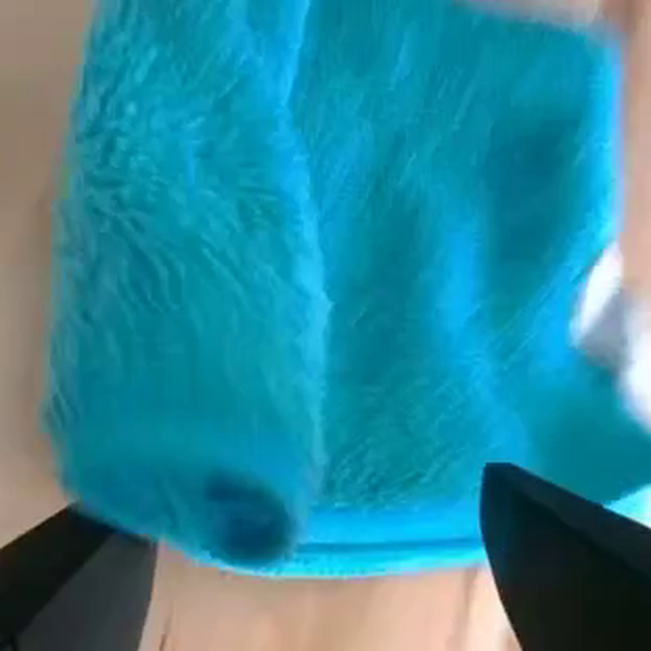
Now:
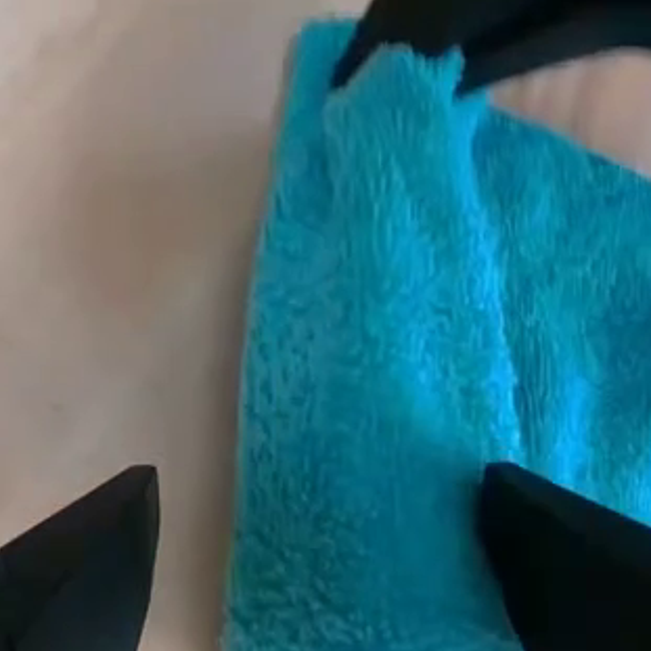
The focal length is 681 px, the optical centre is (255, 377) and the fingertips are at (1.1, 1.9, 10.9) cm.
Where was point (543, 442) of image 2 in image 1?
[426, 298]
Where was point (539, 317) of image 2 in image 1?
[411, 173]
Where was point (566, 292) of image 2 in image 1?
[439, 143]
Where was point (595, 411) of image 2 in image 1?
[484, 258]
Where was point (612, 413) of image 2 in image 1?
[502, 258]
